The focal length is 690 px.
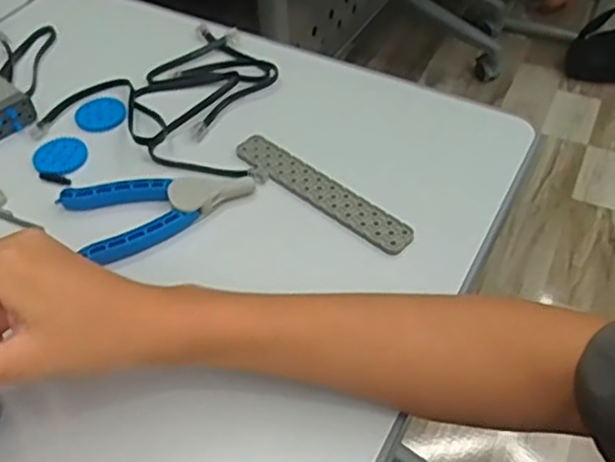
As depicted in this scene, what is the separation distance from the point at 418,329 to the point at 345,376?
44mm

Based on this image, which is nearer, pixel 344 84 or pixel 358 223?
pixel 358 223

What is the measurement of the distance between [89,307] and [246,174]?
0.189m

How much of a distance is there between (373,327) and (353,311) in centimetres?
1.4

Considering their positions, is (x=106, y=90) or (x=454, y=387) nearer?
(x=454, y=387)

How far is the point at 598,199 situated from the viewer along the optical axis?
1.322 meters

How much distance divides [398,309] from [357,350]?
3.1 cm

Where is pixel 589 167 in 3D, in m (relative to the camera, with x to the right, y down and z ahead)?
(0.567, -0.127, 1.381)

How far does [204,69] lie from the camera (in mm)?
583

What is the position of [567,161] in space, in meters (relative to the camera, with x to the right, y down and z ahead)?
(0.531, -0.142, 1.407)

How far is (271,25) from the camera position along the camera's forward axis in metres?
1.043

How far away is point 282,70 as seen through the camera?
0.575 meters

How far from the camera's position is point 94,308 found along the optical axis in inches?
12.85

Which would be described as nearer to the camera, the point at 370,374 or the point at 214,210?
the point at 370,374

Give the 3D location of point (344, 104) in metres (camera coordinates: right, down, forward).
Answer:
(0.031, -0.106, 0.574)

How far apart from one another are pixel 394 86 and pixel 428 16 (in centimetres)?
106.6

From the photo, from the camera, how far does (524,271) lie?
1.237 meters

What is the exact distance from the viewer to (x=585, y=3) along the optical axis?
5.690ft

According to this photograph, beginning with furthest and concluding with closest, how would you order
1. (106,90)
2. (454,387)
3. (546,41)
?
(546,41), (106,90), (454,387)

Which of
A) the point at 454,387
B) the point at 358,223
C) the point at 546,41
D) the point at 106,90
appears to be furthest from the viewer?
the point at 546,41

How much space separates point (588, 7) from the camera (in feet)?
5.656

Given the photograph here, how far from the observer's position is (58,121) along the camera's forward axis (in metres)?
0.537

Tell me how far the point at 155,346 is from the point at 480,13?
156.2cm
